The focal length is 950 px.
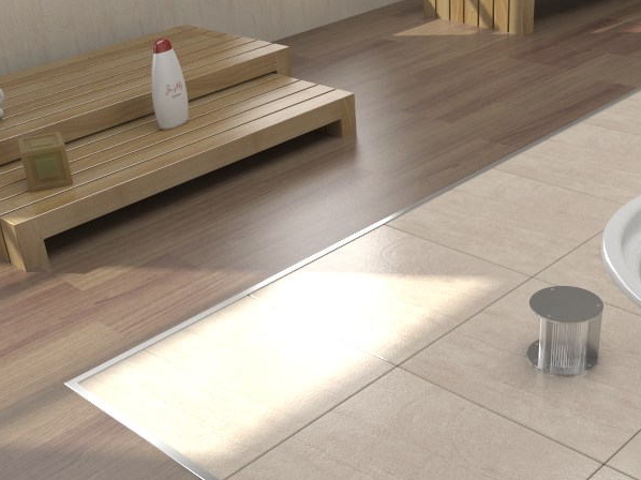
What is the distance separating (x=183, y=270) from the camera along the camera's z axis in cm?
249

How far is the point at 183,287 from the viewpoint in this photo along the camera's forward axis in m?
2.41

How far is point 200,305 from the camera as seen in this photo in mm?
2316

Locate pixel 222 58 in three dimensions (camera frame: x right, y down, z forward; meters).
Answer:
(-0.35, -0.65, 3.46)

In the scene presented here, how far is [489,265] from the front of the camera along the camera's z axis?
7.87 feet

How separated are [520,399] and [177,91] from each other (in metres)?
1.62

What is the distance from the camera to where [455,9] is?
453cm

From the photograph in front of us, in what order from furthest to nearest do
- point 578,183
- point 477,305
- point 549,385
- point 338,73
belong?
point 338,73, point 578,183, point 477,305, point 549,385

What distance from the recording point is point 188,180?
2851 millimetres

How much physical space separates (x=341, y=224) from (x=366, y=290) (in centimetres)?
39

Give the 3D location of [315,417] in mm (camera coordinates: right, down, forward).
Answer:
(-10, 355, 1883)

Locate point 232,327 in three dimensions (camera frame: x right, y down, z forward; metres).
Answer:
(-0.21, 0.20, 2.22)

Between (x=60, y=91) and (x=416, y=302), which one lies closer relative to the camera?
(x=416, y=302)

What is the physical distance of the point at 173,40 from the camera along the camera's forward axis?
3732 mm

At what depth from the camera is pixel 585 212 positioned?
2628mm

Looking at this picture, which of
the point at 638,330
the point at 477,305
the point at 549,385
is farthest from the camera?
the point at 477,305

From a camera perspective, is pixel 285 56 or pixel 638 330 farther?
pixel 285 56

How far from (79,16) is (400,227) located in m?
1.79

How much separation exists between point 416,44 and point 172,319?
7.81 feet

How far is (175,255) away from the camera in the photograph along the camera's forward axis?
2570 mm

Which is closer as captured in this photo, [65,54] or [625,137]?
[625,137]

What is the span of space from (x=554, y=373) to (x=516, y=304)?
29 cm

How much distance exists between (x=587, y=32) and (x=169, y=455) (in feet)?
10.3
